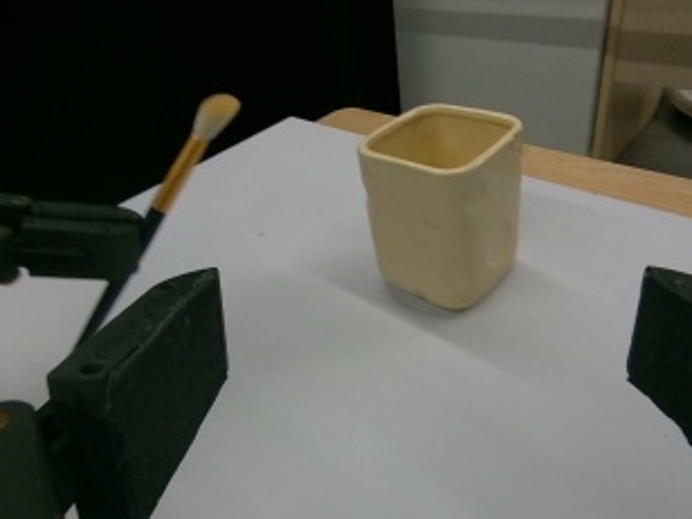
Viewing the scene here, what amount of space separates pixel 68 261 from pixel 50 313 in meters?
0.239

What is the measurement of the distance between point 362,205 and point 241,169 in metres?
0.175

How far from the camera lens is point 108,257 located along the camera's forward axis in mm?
201

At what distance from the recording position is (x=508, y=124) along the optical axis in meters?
0.288

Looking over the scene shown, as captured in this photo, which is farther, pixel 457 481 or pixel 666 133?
pixel 666 133

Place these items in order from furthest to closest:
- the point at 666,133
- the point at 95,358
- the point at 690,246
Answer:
the point at 666,133
the point at 690,246
the point at 95,358

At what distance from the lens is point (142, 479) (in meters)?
0.069

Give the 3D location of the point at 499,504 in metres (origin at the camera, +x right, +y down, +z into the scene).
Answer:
(0.072, 0.114, 0.219)

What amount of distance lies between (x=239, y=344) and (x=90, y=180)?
1130 millimetres

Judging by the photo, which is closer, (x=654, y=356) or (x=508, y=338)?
(x=654, y=356)

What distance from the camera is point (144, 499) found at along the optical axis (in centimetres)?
6.9

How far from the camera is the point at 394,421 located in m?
0.265

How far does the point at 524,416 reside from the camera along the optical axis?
0.827 ft

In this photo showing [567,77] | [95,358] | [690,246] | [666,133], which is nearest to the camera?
[95,358]

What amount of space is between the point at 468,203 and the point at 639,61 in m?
1.269

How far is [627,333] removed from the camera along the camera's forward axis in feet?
0.919

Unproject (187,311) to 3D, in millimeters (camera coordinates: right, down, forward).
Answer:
(-26, 8, 81)

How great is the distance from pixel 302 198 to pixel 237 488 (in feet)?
0.941

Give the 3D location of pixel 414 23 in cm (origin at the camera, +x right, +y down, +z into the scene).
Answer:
(22.2, -75.6, 154.8)

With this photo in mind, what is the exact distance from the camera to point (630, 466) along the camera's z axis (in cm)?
22.0

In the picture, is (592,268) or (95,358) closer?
(95,358)

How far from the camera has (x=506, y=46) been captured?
139.3 centimetres

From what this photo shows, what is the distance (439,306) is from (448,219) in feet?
0.265
